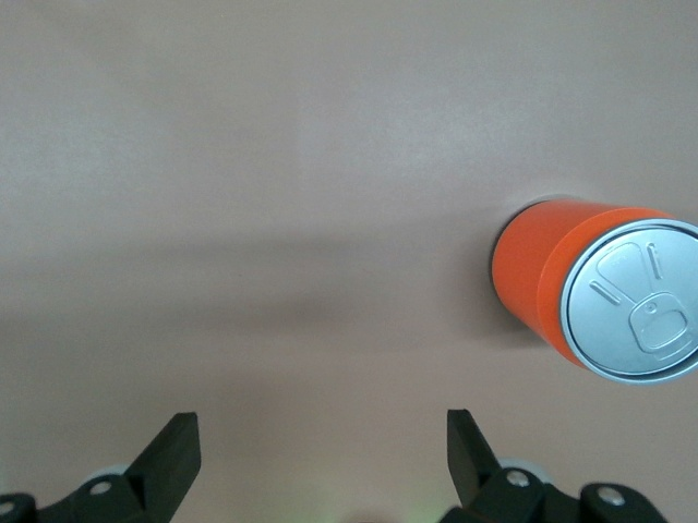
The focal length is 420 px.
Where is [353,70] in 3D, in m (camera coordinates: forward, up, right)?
(0.552, 0.254, 0.003)

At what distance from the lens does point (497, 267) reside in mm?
564

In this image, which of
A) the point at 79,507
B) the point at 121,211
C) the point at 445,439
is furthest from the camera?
the point at 445,439

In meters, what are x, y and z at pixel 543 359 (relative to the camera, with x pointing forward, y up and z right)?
(0.621, -0.142, 0.284)

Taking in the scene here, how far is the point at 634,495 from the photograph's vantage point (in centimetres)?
9.4

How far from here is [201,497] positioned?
68.4 centimetres

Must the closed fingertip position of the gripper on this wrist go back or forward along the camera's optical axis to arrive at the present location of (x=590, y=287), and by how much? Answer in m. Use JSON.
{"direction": "forward", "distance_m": 0.233}

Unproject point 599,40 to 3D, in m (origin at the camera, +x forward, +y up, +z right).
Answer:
(0.536, 0.286, 0.318)

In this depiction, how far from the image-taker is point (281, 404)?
0.647 meters

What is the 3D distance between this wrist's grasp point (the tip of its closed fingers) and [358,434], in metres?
0.531

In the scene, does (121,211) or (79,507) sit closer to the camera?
(79,507)

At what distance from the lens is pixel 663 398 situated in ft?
2.054

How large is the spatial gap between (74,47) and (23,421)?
0.572 metres

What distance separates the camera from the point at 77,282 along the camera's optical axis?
24.39 inches

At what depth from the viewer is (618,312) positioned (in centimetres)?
39.9

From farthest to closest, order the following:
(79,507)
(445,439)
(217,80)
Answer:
(445,439) → (217,80) → (79,507)

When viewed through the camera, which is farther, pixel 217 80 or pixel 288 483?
pixel 288 483

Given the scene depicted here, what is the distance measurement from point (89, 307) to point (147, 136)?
27.0 cm

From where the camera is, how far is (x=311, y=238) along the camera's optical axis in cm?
59.7

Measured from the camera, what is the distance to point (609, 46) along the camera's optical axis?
53.7 cm

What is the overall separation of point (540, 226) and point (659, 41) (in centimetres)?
29.8

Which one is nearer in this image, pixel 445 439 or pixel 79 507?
pixel 79 507

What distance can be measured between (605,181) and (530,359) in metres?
0.271

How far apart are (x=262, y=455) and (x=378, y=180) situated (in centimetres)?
46.5

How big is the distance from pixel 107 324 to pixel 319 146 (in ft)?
1.356

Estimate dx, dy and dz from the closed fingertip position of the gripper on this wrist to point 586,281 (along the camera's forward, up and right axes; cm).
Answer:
(23.3, 4.2, 23.2)

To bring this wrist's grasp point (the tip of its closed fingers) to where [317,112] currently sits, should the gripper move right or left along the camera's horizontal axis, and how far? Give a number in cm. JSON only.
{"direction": "left", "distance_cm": 3.4}
